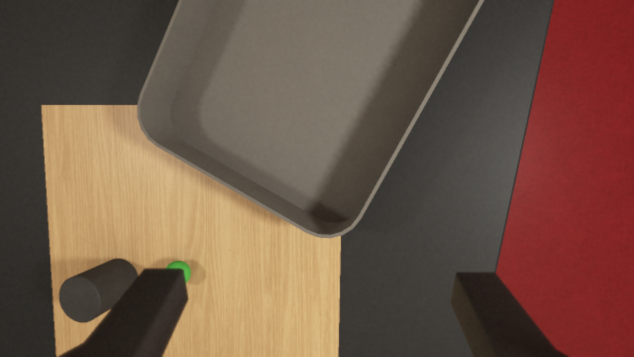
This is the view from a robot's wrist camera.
### For the gripper to line up with the cylinder at pixel column 96, row 290, what vertical move in the gripper's own frame is needed? Give it in centimeters. Answer in a sentence.
The end-effector-frame vertical offset from the gripper line to the cylinder at pixel column 96, row 290 comes out to 17 centimeters down.

### In a straight line, how far is the tray at pixel column 298, row 96 from the fingertips? Give it in centimeters. Answer in a sentence.
The tray at pixel column 298, row 96 lies roughly 27 centimeters from the fingertips.

### Are the gripper fingertips closer than 20 centimeters to point column 343, row 59?
no

